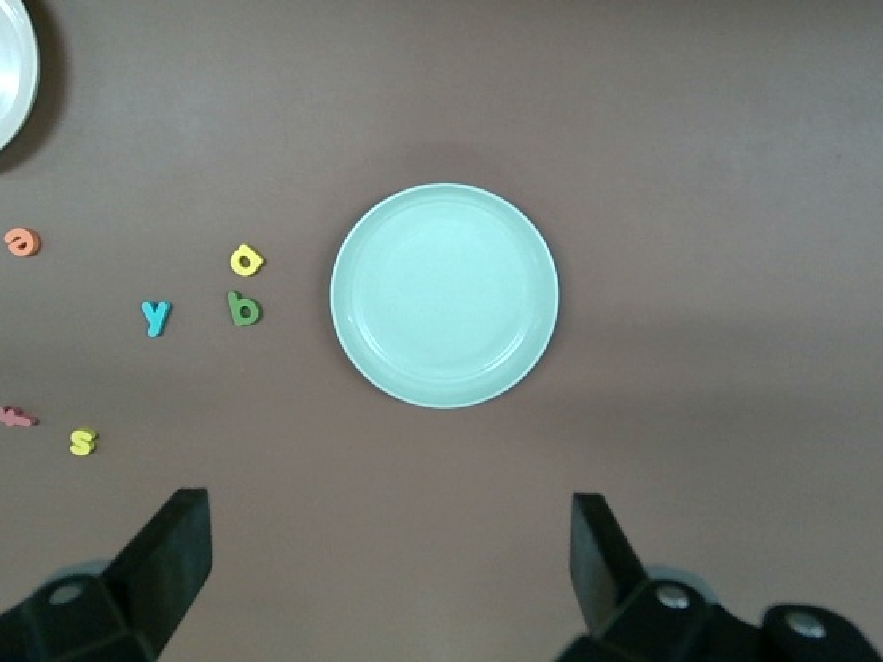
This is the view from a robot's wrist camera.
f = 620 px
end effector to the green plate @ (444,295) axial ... 39.5 centimetres
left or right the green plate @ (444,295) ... right
